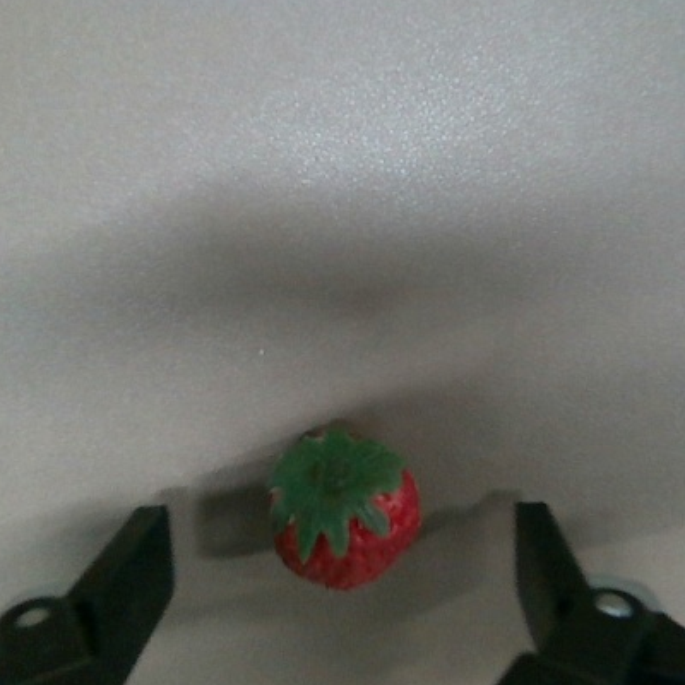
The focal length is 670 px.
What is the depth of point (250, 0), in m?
0.139
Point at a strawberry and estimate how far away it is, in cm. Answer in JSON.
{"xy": [343, 494], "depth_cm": 13.9}
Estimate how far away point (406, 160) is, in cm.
14.3
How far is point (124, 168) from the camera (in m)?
0.142
